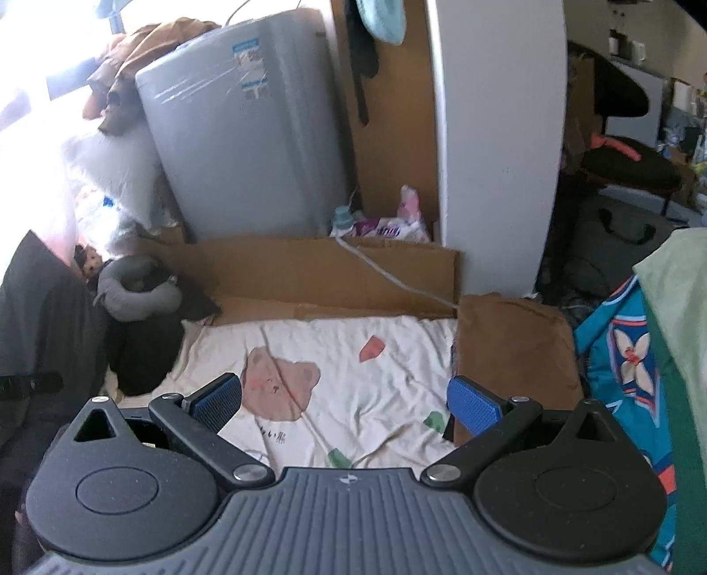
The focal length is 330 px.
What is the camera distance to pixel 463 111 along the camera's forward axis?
1.667ft

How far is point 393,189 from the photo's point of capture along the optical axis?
96.7cm

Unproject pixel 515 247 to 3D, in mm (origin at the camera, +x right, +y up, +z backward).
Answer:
(374, 119, -682)

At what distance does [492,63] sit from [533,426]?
0.603 m

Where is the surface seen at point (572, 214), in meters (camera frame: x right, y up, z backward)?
(0.622, 0.238, -0.755)

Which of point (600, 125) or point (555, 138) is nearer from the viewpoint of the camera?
point (555, 138)

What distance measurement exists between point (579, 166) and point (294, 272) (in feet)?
2.575

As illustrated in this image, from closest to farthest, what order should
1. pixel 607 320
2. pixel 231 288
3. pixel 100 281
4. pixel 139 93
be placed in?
pixel 607 320 → pixel 139 93 → pixel 100 281 → pixel 231 288

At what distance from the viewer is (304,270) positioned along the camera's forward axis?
2.879ft

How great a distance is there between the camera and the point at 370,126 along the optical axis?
828mm

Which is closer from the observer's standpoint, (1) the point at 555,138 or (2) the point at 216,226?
(1) the point at 555,138

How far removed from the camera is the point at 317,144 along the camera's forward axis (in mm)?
792

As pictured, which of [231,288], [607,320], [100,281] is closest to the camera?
[607,320]

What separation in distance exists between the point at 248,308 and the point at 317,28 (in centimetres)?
88.0

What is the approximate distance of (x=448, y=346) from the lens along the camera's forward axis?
0.763m

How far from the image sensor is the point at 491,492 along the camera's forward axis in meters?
0.049

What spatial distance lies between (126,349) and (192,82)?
74.4 centimetres

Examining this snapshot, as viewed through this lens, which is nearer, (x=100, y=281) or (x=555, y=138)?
(x=555, y=138)

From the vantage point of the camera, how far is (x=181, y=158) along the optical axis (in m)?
0.750

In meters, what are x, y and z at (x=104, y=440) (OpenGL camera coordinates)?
(-0.058, -0.033, -0.055)

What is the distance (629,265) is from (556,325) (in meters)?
0.370

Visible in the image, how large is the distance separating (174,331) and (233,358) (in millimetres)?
203

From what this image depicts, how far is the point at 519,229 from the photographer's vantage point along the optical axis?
2.128 feet
